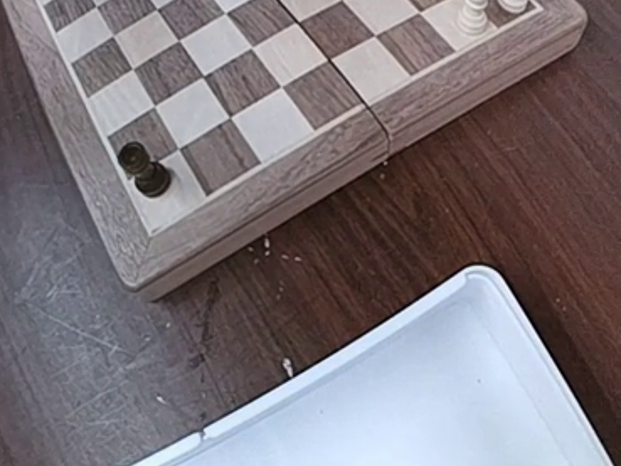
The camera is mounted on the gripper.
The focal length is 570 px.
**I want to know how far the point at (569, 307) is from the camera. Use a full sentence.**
In camera coordinates, the point at (569, 307) has a depth of 10.1 inches.

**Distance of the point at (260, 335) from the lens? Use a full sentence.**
Looking through the camera, the point at (260, 335) is about 10.5 inches away.

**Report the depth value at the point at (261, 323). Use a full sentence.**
The estimated depth of the point at (261, 323) from the camera is 10.6 inches.

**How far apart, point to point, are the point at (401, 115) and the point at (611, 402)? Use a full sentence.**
The straight-line distance between the point at (401, 115) and the point at (611, 402) is 6.8 inches.

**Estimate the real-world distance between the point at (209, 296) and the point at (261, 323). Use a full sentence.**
The real-world distance between the point at (209, 296) and the point at (261, 323) is approximately 1.2 inches.

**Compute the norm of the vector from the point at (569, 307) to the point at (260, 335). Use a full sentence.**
The distance from the point at (569, 307) to the point at (260, 335) is 5.9 inches.

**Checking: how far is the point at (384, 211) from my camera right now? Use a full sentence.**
The estimated depth of the point at (384, 211) from the camera is 11.0 inches.

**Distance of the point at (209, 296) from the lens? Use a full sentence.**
From the lens, the point at (209, 296) is about 10.8 inches away.

